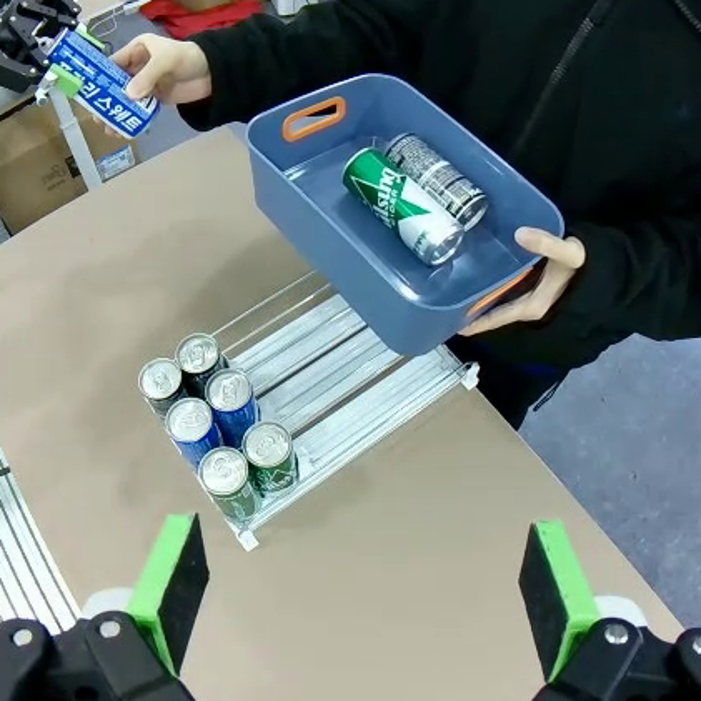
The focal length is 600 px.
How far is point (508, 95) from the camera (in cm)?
61.6
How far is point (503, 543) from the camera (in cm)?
70.9
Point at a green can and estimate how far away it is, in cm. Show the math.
Location: (397, 200)
Endpoints: (386, 224), (421, 188)
Apparent size = √((421 - 386)² + (224 - 188)²) = 50 px
Real size ≈ 4.9 cm
Depth = focal length × real size / apparent size = 600 × 4.9 / 50 = 58.8 cm
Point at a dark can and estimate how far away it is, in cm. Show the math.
Location: (267, 443)
Endpoints: (251, 463), (294, 450)
Apparent size = √((294 - 251)² + (463 - 450)²) = 45 px
Real size ≈ 4.7 cm
Depth = focal length × real size / apparent size = 600 × 4.7 / 45 = 62.7 cm
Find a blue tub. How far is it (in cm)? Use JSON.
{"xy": [415, 305], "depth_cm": 48.5}
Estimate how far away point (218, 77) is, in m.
0.61
